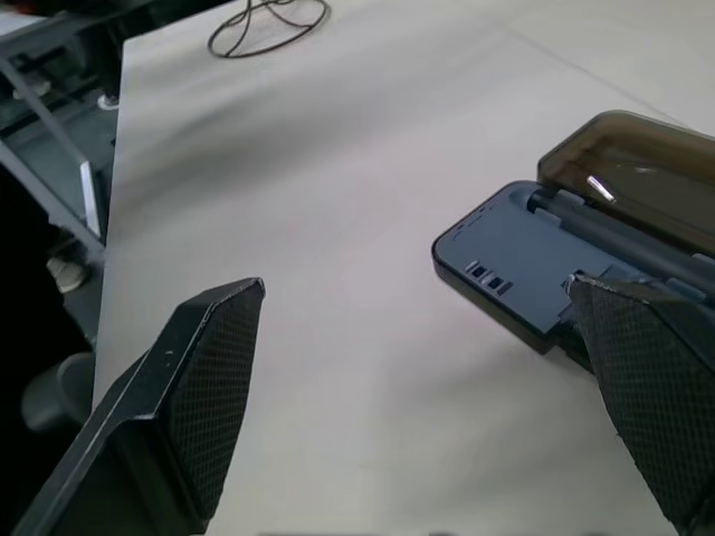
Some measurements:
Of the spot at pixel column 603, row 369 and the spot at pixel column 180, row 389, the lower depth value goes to the spot at pixel column 180, row 389.
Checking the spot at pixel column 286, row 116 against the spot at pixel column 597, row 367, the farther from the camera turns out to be the spot at pixel column 286, row 116.
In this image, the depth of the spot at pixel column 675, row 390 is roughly 6.7 cm.
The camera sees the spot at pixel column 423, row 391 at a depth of 20.0 cm.
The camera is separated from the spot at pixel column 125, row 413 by 5.7 cm.
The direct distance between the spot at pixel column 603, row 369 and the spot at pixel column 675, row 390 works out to 2.0 cm.
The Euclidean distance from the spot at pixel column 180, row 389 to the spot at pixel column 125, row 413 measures 0.7 cm.
